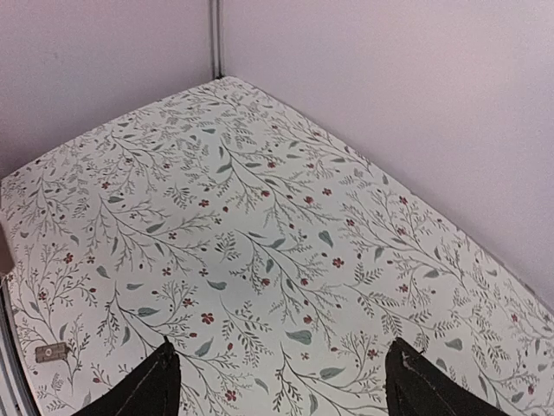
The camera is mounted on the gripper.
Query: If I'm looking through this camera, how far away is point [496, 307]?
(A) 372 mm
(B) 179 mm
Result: A
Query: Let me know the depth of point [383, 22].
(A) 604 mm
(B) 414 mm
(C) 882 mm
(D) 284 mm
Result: B
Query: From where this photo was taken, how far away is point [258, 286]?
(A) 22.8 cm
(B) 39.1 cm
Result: B
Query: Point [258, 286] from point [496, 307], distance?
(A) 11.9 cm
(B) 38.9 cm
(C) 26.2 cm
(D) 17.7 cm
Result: B
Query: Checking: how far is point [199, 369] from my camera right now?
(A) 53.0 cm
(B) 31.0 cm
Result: B
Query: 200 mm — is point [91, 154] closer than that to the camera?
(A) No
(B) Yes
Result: A
